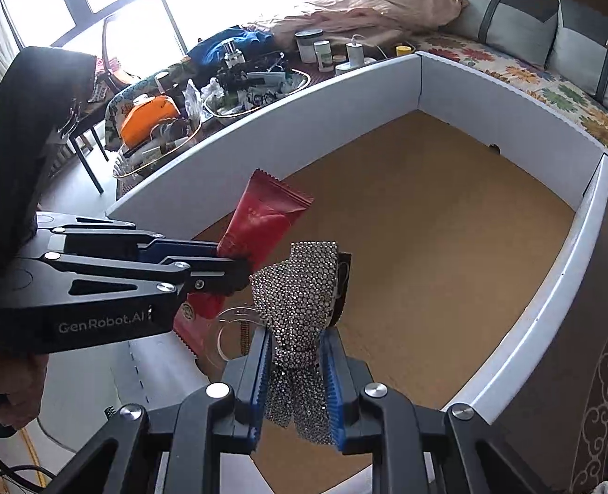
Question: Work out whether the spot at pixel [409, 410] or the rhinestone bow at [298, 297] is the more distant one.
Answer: Probably the rhinestone bow at [298, 297].

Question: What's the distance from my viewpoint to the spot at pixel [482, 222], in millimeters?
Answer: 261 mm or so.

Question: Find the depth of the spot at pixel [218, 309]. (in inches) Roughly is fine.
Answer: Somewhere near 6 in.

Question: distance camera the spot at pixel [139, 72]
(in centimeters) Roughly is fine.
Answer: Close to 208 cm.

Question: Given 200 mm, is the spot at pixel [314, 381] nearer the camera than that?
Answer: Yes

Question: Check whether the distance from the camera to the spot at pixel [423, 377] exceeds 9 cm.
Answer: Yes

